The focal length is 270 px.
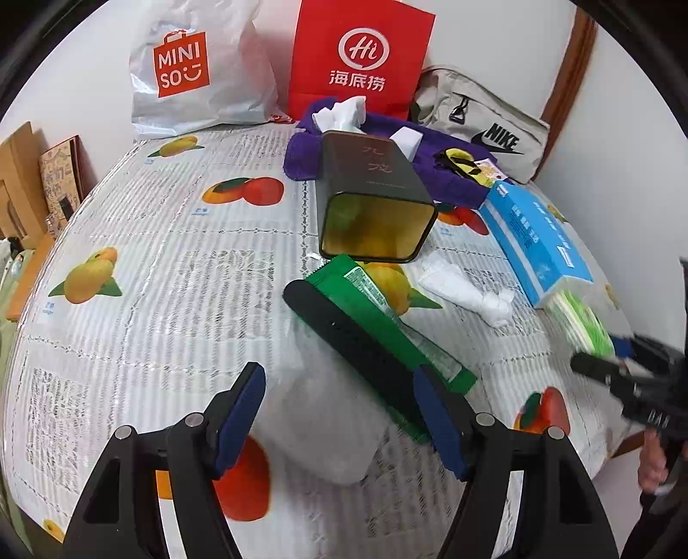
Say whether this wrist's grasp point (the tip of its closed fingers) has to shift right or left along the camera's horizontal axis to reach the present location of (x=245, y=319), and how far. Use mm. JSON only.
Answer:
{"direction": "left", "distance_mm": 59}

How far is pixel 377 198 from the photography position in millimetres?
161

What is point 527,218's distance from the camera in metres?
0.22

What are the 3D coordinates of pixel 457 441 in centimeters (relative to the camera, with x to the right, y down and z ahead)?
(3.6, 4.3, 6.6)

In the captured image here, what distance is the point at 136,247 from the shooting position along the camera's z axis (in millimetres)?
175

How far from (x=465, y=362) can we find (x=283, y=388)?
12.5cm

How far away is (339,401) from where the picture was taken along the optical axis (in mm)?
141

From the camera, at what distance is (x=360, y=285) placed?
0.17 metres

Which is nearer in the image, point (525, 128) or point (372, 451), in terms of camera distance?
point (372, 451)

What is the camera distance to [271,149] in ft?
0.99

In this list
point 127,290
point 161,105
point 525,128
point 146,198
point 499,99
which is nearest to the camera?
point 127,290

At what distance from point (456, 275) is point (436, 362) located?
0.09 m

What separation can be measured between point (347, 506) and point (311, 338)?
102mm

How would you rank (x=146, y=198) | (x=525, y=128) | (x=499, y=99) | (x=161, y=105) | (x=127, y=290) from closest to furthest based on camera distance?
(x=127, y=290)
(x=146, y=198)
(x=161, y=105)
(x=499, y=99)
(x=525, y=128)

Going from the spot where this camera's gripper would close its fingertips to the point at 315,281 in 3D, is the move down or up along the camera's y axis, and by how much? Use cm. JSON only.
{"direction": "up", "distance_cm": 4.6}

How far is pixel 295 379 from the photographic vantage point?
0.471 ft

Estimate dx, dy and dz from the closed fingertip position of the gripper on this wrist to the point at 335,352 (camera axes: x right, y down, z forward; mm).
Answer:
(-2, -3, 27)

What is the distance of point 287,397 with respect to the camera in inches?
5.39

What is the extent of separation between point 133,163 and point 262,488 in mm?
407

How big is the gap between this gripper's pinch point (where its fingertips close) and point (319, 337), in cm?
3.5

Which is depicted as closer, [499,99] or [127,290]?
[127,290]

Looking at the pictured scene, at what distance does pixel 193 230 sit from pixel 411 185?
0.18m

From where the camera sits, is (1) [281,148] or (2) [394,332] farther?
(1) [281,148]

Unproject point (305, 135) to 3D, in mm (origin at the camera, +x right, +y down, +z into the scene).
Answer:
(-35, -172, 238)

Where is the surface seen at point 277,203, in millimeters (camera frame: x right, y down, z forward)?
(-59, -90, 233)

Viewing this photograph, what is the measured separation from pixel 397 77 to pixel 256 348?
48.3 centimetres

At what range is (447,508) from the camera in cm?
10.9
